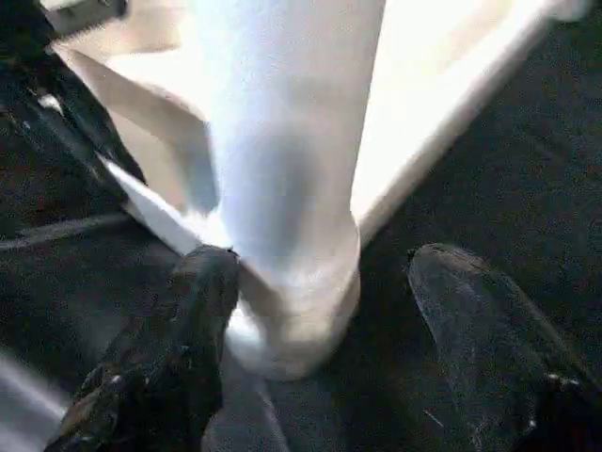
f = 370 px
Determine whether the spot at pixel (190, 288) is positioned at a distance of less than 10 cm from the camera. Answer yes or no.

Yes

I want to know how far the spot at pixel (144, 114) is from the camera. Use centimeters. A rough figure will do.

The depth of the spot at pixel (144, 114) is 26 cm.

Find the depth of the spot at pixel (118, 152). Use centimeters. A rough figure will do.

The z-distance from the camera to the spot at pixel (118, 152) is 19 cm.

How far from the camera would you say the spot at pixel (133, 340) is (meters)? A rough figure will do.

The distance from the camera to the spot at pixel (133, 340) is 0.07 m.

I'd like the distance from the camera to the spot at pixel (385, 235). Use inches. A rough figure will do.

Seen from the camera, the spot at pixel (385, 235) lies at a depth of 8 in.

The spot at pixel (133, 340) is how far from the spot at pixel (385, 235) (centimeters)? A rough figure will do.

The straight-line distance between the spot at pixel (385, 235) and the spot at pixel (133, 340) is 16 cm.

